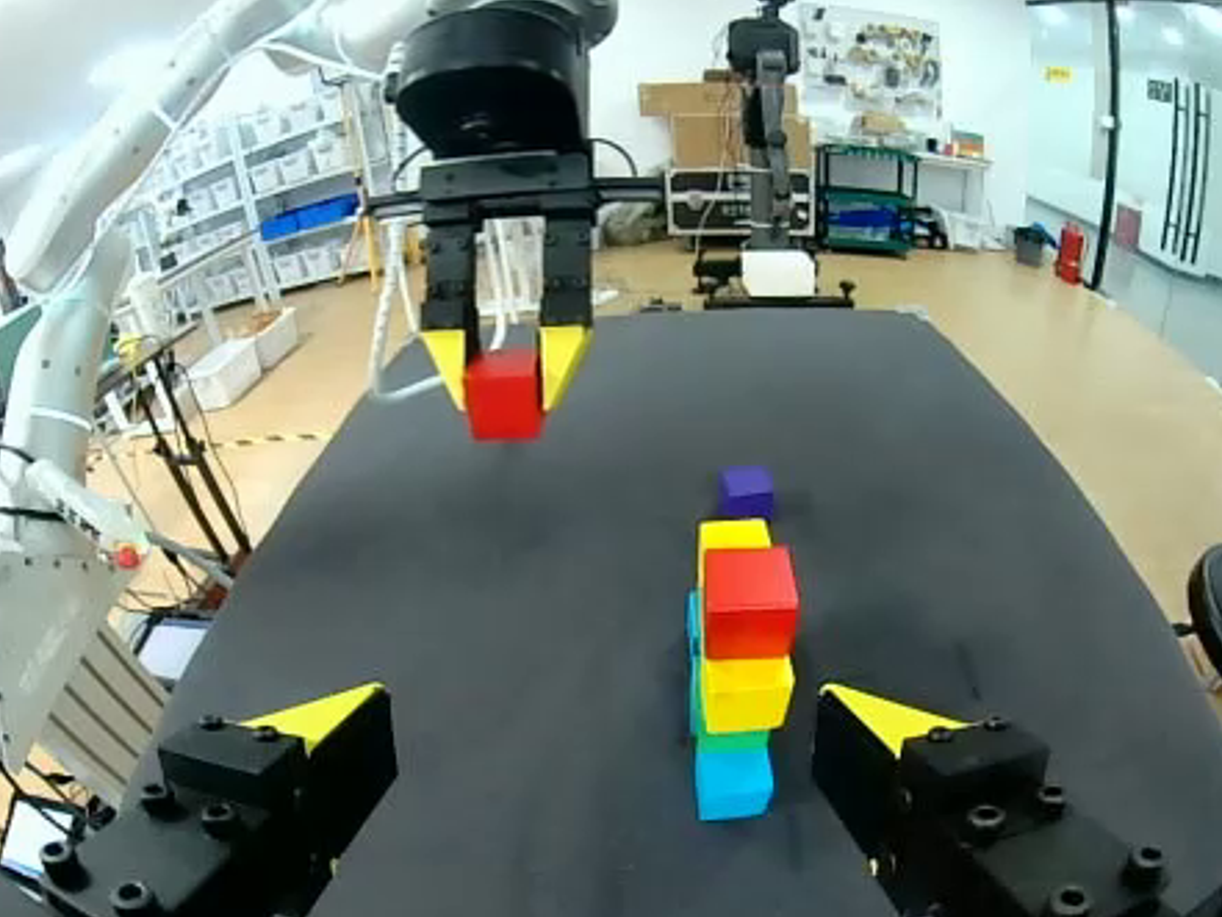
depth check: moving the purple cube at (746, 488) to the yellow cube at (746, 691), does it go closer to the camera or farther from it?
closer
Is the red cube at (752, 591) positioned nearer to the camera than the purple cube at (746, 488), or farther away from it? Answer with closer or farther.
closer
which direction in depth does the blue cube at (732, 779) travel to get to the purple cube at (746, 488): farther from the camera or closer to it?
farther
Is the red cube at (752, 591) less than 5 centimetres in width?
yes
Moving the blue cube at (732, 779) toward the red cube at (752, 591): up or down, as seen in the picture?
up
